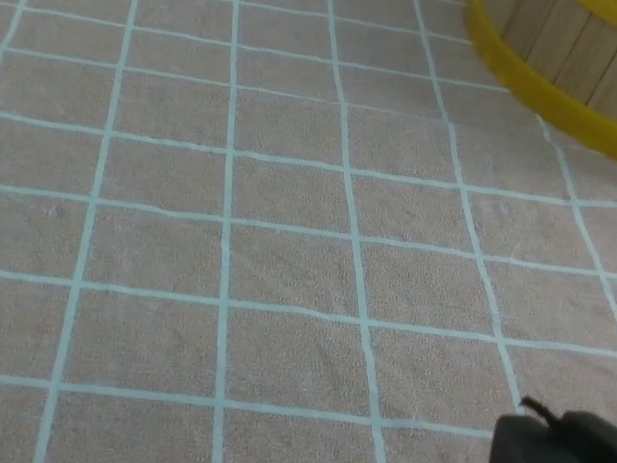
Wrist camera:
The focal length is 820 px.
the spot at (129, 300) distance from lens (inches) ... 10.2
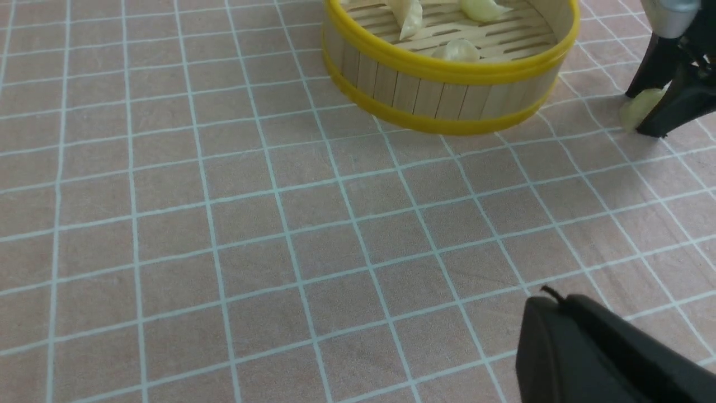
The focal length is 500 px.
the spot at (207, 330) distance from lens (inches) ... 11.9
